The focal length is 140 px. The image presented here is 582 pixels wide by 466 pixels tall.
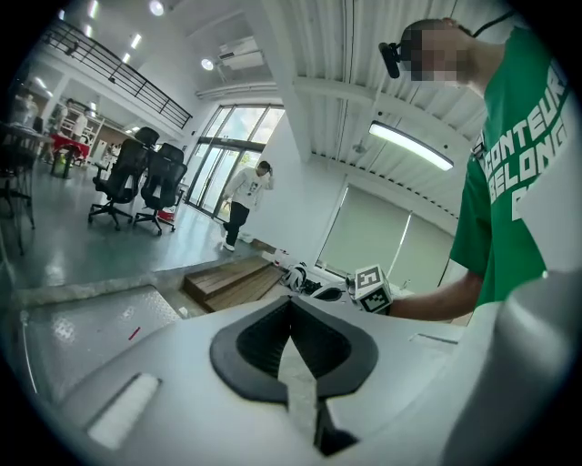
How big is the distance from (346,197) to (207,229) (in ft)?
10.77

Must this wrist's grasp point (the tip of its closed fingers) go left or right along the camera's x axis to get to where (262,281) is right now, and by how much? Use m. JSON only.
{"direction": "left", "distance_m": 0.442}

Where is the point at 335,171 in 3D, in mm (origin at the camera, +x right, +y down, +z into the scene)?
(1072, -1442, 3038)

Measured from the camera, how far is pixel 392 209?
289.8 centimetres

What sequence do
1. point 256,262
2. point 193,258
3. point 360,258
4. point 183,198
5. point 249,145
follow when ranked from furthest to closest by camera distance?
point 183,198 > point 249,145 > point 360,258 > point 256,262 > point 193,258

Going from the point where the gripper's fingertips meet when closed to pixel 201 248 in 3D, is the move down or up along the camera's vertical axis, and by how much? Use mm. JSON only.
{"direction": "down", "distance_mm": 175}

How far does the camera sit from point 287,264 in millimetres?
3008

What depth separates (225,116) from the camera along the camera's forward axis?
4.27 meters

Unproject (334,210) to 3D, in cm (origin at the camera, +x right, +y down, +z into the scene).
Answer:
(100.3, -48.9, 302.6)

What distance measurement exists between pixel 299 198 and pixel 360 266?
7.080 ft

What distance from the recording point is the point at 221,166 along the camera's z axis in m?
4.15

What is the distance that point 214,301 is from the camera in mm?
1195

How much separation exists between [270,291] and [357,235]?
231.9 centimetres

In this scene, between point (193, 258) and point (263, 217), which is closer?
point (193, 258)

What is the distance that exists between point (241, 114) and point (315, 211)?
4.76 meters

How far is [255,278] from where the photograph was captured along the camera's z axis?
2096 millimetres

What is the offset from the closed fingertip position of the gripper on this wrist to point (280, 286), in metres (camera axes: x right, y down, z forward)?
(-0.174, 0.907, 2.246)

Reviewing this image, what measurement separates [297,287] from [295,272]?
265mm

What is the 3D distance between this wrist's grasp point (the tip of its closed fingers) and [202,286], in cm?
148.1

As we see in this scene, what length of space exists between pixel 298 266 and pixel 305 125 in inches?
105.01

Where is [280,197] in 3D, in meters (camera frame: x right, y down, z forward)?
(-0.227, -0.836, 3.298)

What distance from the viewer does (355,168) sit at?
288.1 cm

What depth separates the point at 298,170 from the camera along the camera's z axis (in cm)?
322.2

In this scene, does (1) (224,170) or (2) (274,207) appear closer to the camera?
(2) (274,207)

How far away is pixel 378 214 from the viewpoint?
9.732ft

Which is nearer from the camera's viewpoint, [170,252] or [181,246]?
[170,252]

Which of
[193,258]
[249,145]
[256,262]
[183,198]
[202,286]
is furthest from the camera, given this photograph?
[183,198]
